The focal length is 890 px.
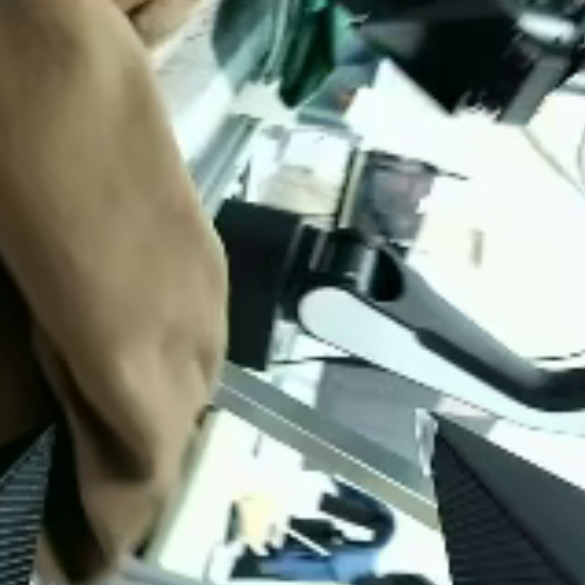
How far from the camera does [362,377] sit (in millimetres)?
1660

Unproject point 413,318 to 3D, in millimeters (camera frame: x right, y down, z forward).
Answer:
(94, 20, 695)

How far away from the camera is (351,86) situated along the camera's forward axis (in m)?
2.201

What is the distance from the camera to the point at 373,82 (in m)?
2.193

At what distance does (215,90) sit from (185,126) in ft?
0.258

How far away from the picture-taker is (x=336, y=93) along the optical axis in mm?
2208

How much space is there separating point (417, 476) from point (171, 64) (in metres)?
0.326

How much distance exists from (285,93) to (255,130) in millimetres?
90

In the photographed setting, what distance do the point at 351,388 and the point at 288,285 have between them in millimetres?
1016

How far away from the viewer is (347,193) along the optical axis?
122.38 inches

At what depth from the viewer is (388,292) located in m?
0.718

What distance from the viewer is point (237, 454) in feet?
3.517

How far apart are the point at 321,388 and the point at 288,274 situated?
1040mm

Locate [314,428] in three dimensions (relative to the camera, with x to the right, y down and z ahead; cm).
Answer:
(1.3, 8.0, 52.1)

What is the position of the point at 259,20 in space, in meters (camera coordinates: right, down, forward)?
(-0.030, -0.247, 0.807)

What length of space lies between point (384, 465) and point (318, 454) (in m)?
0.038

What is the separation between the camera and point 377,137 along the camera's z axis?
2.224 meters

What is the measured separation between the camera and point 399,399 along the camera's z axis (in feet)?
5.531
